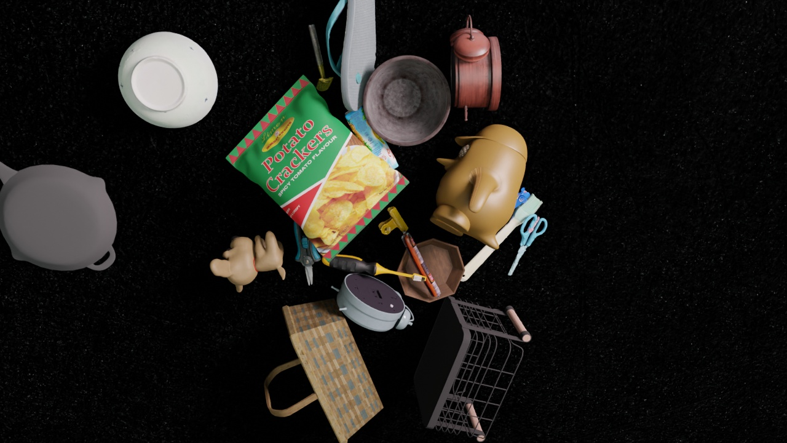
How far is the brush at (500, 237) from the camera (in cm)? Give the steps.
Opposite edges: (540, 199), (460, 279)
True size across the view ≈ 21.7 cm
Size in the image = sqrt((540 - 460)^2 + (279 - 199)^2) = 113 px
Focal length ≈ 560 px
Depth = focal length * true size / size in the image = 560 * 21.7 / 113 = 107.5 cm
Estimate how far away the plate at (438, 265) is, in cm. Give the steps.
Opposite edges: (397, 270), (464, 270)
True size across the view ≈ 12.7 cm
Size in the image = 464 - 397 = 67 px
Depth = focal length * true size / size in the image = 560 * 12.7 / 67 = 106.1 cm
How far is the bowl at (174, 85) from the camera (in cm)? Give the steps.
Opposite edges: (117, 81), (218, 81)
True size across the view ≈ 16.0 cm
Size in the image = 218 - 117 = 101 px
Depth = focal length * true size / size in the image = 560 * 16.0 / 101 = 88.7 cm
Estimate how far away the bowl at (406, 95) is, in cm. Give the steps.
Opposite edges: (406, 55), (406, 146)
True size across the view ≈ 15.4 cm
Size in the image = 146 - 55 = 91 px
Depth = focal length * true size / size in the image = 560 * 15.4 / 91 = 94.8 cm
